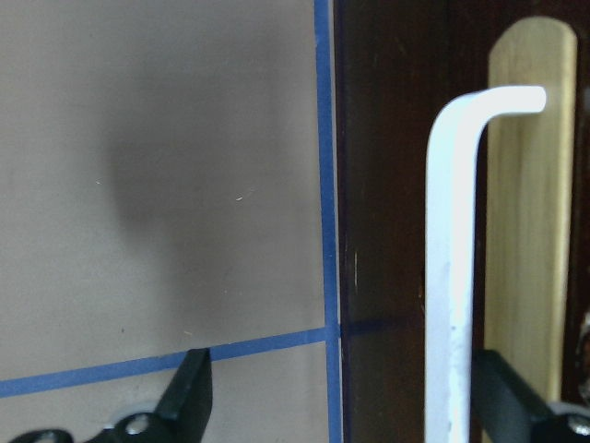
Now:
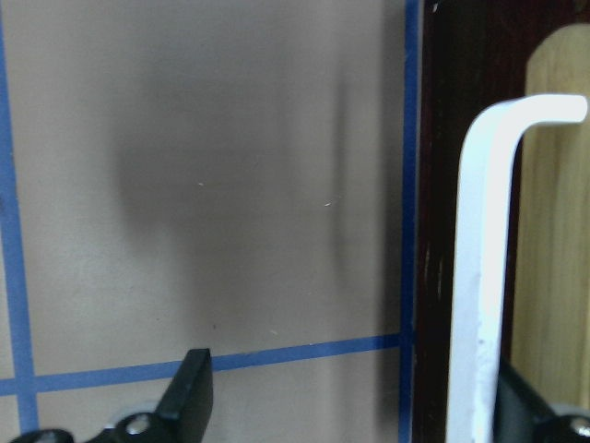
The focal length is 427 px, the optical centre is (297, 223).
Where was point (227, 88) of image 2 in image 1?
[120, 79]
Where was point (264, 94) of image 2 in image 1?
[162, 84]
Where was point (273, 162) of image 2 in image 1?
[177, 156]
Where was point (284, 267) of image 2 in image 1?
[196, 265]
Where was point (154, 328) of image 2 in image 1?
[55, 335]
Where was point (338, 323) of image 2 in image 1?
[259, 320]
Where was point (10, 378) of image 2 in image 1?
out of view
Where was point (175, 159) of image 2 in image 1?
[67, 156]
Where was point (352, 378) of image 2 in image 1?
[277, 376]
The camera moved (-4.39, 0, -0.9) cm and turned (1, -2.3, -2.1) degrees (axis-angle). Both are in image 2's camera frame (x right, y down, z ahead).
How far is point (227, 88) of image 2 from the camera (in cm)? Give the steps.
Match in image 1: (120, 79)
Lens distortion: small
Without the rotation = (120, 79) rotated by (-1, 2.3, 2.1) degrees = (146, 83)
Disparity in x = 146 − 227 = -81 px
Pixels from centre = 146 − 297 = -151 px
Depth = (focal length × move right − pixels from centre × move ahead) / disparity = (427 × (-4.39) − (-151) × (-0.9)) / (-81) = (-1874.53 − 135.9) / (-81) = -2010.43 / (-81) = 24.8 cm
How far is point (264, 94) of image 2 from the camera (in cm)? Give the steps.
Match in image 1: (162, 84)
Lens distortion: small
Without the rotation = (162, 84) rotated by (-1, 2.3, 2.1) degrees = (186, 89)
Disparity in x = 186 − 264 = -78 px
Pixels from centre = 186 − 297 = -111 px
Depth = (focal length × move right − pixels from centre × move ahead) / disparity = (427 × (-4.39) − (-111) × (-0.9)) / (-78) = (-1874.53 − 99.9) / (-78) = -1974.43 / (-78) = 25.3 cm
